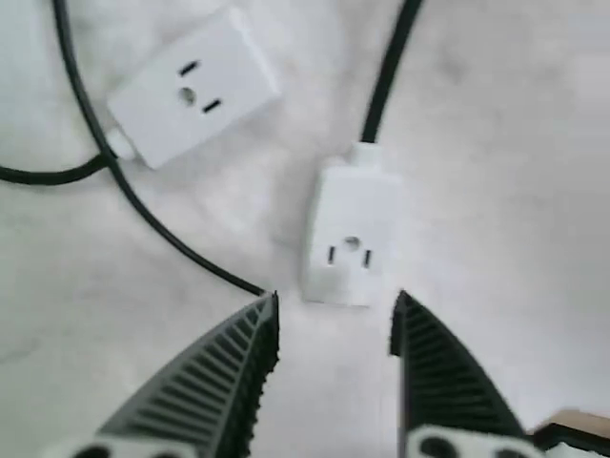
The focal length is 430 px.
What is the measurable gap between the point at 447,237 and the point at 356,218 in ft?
0.10

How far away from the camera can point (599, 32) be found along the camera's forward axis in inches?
4.73

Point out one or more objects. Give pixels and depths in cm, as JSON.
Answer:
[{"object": "white outlet socket", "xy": [346, 237], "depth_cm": 14.7}]

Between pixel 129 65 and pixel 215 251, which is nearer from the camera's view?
pixel 129 65

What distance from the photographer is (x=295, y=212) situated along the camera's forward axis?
0.473 ft

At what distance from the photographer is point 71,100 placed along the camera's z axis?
13.3cm

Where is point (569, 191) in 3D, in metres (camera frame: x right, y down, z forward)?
(0.089, -0.011, 0.143)

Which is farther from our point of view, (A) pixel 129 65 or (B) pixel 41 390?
(B) pixel 41 390

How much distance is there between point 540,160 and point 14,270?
185 millimetres

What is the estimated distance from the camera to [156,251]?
0.501 feet

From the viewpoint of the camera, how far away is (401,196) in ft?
0.46

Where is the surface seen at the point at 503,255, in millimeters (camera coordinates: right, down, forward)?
(72, 11, 150)

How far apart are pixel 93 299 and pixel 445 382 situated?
12.9 centimetres

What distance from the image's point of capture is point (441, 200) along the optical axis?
141 mm

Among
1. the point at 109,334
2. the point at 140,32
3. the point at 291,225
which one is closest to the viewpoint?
the point at 140,32

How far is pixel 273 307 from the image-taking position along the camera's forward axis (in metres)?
0.12

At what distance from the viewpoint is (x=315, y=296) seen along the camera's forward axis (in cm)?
15.6
